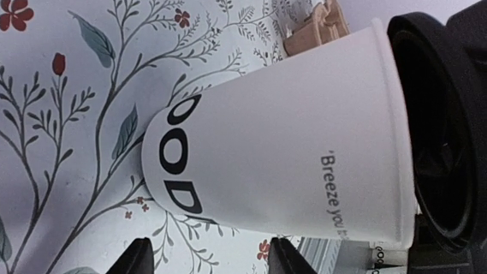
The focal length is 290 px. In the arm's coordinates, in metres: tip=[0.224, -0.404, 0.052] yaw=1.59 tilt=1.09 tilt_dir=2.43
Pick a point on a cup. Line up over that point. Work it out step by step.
Cup: pixel (295, 146)
Spot straight below the gripper: (127, 232)
Offset right in the picture ≈ -0.001 m
Offset up in the picture ≈ 0.035 m
Picture right, in the arm's axes = (cos(yaw), sin(yaw)) = (cos(1.59), sin(1.59)) = (-0.019, 1.000)
Picture up, in the arm's axes = (-sin(yaw), cos(yaw)) = (-1.000, -0.019)
Move = offset right × picture right + offset up × picture up = -0.001 × (-0.019, 1.000) + 0.035 × (-1.000, -0.019) = (-0.035, -0.002) m
Target = tip + move = (0.224, -0.404) + (-0.035, -0.002) = (0.189, -0.406) m
Length of the move = √((-0.035)² + (-0.002)²) = 0.035 m
Lined up before moving (within 0.02 m)? 0.035 ≥ 0.02, so no
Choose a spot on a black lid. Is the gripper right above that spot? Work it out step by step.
Black lid: pixel (440, 60)
Spot straight below the gripper: (127, 232)
Offset right in the picture ≈ -0.001 m
Offset up in the picture ≈ 0.052 m
Picture right, in the arm's axes = (cos(yaw), sin(yaw)) = (cos(1.59), sin(1.59)) = (-0.019, 1.000)
Picture up, in the arm's axes = (-sin(yaw), cos(yaw)) = (-1.000, -0.019)
Move = offset right × picture right + offset up × picture up = -0.001 × (-0.019, 1.000) + 0.052 × (-1.000, -0.019) = (-0.052, -0.002) m
Target = tip + move = (0.224, -0.404) + (-0.052, -0.002) = (0.172, -0.406) m
Length of the move = √((-0.052)² + (-0.002)²) = 0.052 m
Lined up (within 0.02 m)? 0.052 ≥ 0.02, so no
